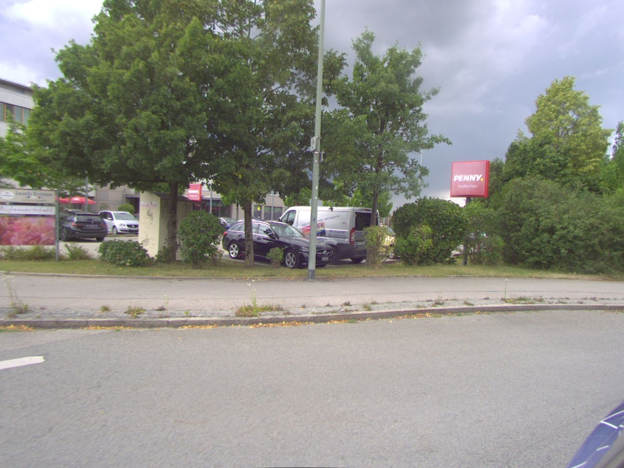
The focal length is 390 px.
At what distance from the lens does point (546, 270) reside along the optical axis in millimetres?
11879

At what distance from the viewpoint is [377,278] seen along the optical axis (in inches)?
361

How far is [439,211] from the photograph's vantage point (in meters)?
12.9

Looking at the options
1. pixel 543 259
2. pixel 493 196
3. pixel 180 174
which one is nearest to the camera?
pixel 180 174

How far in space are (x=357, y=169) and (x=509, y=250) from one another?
6.40 metres

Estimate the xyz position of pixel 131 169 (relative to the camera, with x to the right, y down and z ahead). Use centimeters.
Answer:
(-432, -148, 915)

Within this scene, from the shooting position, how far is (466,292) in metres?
8.00

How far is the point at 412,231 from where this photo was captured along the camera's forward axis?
11.8 meters

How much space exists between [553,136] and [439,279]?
15.1 metres

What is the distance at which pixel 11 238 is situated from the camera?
10.1 metres

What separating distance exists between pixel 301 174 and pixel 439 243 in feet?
17.1

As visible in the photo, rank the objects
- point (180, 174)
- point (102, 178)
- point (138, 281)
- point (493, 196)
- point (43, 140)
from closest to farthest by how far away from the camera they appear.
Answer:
point (138, 281) < point (43, 140) < point (102, 178) < point (180, 174) < point (493, 196)

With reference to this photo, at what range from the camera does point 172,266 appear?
30.5ft

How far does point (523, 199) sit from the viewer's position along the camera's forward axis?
42.6 feet

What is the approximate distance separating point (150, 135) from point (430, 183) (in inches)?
358

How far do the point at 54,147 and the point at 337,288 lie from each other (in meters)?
7.09

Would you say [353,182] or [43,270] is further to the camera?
[353,182]

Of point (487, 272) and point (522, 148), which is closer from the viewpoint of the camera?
point (487, 272)

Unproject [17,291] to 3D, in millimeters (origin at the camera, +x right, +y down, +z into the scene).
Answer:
(-4906, 930, 6339)

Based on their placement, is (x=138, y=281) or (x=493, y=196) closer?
(x=138, y=281)

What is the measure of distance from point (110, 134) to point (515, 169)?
16.1m

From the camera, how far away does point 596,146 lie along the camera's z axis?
20.7 metres

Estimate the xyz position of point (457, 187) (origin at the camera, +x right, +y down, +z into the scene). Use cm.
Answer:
(660, -204, 1776)
